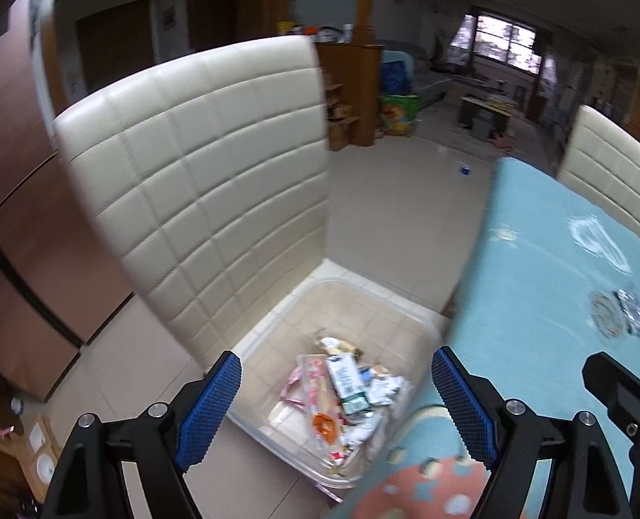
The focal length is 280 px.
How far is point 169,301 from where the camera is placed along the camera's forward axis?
344mm

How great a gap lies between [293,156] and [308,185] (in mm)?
71

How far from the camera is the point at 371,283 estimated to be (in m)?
0.654

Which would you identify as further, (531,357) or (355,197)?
(355,197)

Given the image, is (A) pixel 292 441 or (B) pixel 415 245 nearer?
(A) pixel 292 441

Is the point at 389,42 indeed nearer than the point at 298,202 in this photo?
No

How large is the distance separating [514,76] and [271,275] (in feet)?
20.084

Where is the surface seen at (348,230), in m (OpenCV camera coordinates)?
(0.149, -0.149, 1.456)

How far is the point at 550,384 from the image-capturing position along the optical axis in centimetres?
16.8

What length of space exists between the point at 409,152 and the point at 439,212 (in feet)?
2.713

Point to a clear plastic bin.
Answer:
(263, 345)

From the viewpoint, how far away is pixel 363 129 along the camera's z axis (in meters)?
2.086

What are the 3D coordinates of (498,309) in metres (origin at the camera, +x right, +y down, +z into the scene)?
(0.172, 0.047, 0.229)

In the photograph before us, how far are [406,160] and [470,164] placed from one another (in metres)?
0.621

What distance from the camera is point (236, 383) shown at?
4.16 inches

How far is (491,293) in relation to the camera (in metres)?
0.244

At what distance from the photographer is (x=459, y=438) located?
0.501 feet

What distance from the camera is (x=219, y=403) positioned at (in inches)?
3.44
